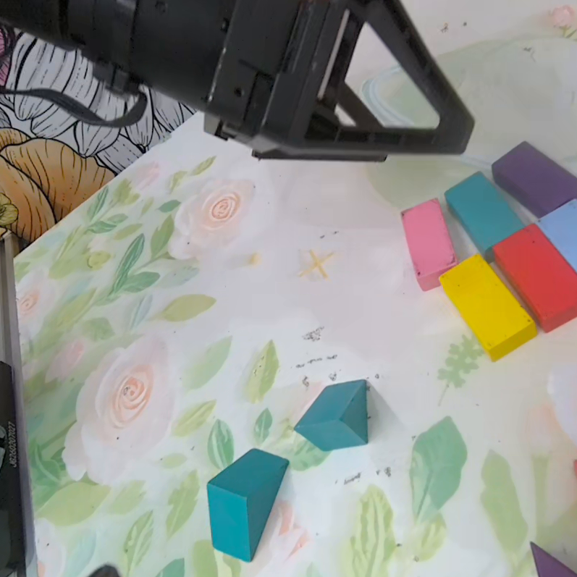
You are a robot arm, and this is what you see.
- How far away does the long yellow slab at <495, 316> sit from the point where this was shot?
A: 28.2 cm
B: 46.7 cm
- A
- Let's figure out how wide the long yellow slab at <495, 316> is.
A: 3.1 cm
B: 1.8 cm
- A
- Give an estimate of the overall length of the long yellow slab at <495, 316>.
A: 2.7 cm
B: 4.1 cm
C: 6.1 cm
- C
